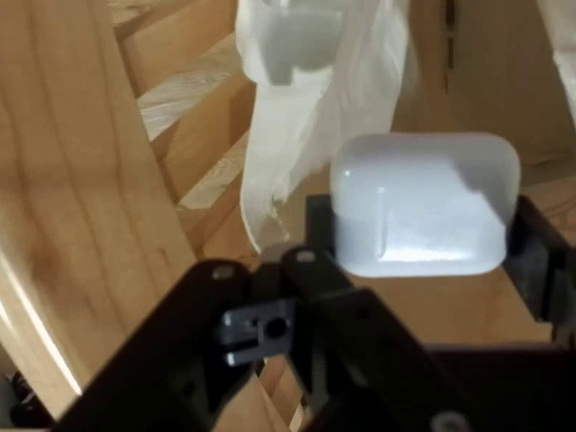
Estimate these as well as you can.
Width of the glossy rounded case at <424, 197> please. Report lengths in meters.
Around 0.054 meters
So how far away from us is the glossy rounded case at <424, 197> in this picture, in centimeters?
Around 15.0 centimeters
